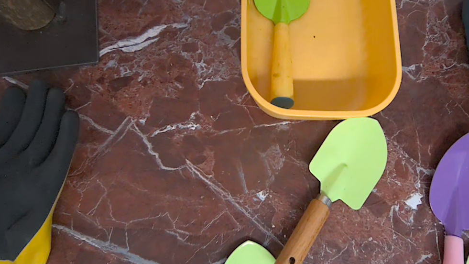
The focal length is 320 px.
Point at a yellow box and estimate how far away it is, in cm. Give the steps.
Pixel: (345, 50)
Edges: (241, 7), (395, 7)
Size in pixels = 395 - 241 = 154 px
True size ≈ 17.5 cm
Depth = focal length * true size / size in pixels = 320 * 17.5 / 154 = 36.4 cm
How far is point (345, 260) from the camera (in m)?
0.35
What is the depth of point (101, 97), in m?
0.37
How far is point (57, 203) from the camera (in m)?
0.34
